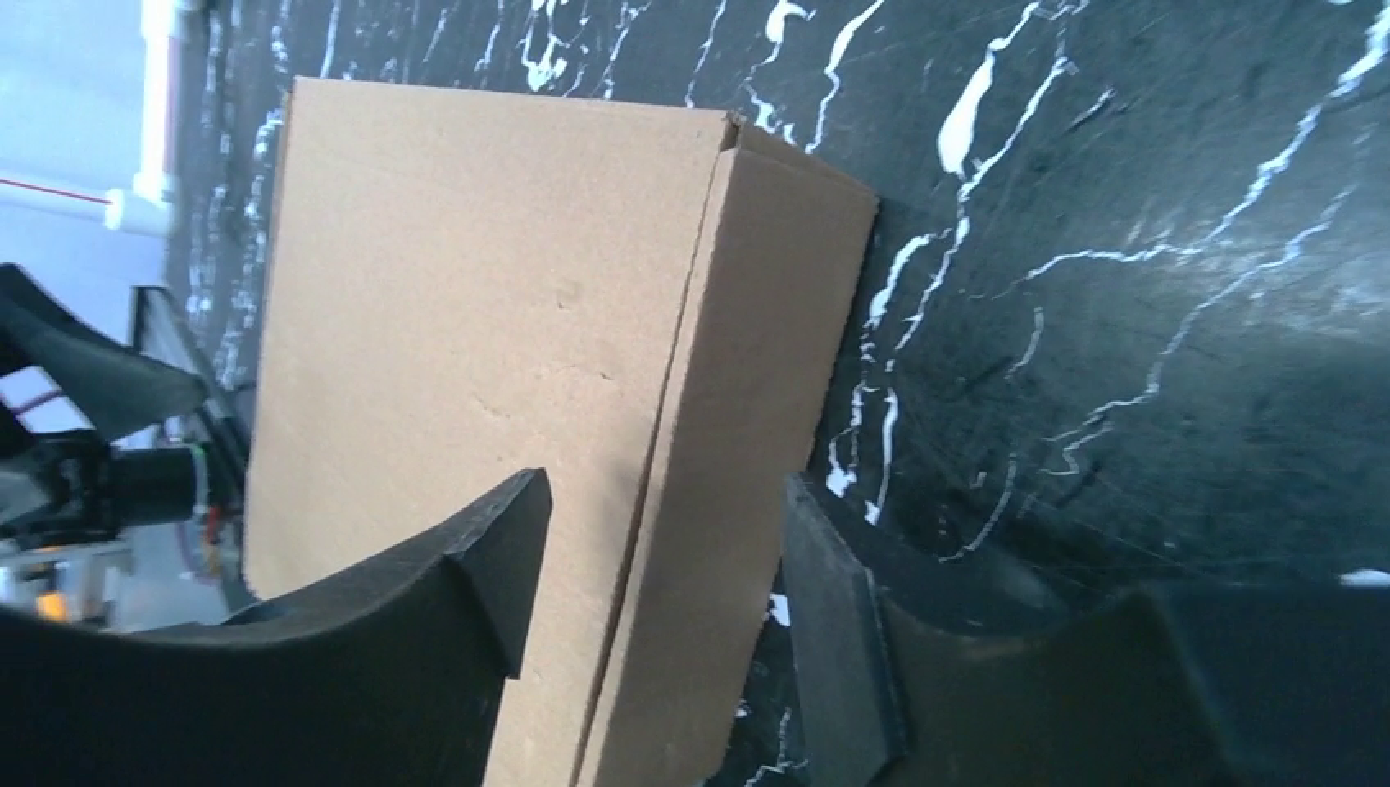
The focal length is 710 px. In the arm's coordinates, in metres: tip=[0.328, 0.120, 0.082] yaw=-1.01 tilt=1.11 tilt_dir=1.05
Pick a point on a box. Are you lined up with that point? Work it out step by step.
Box: pixel (566, 266)
Where the gripper would land, going straight down: (686, 482)
Gap right in the image ≈ -0.036 m
Gap up in the image ≈ 0.052 m
Image right, in the arm's axes = (cos(yaw), sin(yaw)) = (cos(-1.01), sin(-1.01)) = (0.532, -0.847)
Image up, in the arm's axes = (-sin(yaw), cos(yaw)) = (0.847, 0.532)
Move = gap right * image right + gap up * image up = -0.036 * (0.532, -0.847) + 0.052 * (0.847, 0.532) = (0.025, 0.058) m
New position = tip + move = (0.328, 0.120) + (0.025, 0.058) = (0.353, 0.178) m
Length of the move = sqrt(0.025^2 + 0.058^2) = 0.063 m
Lined up (within 0.02 m)? 0.063 >= 0.02, so no
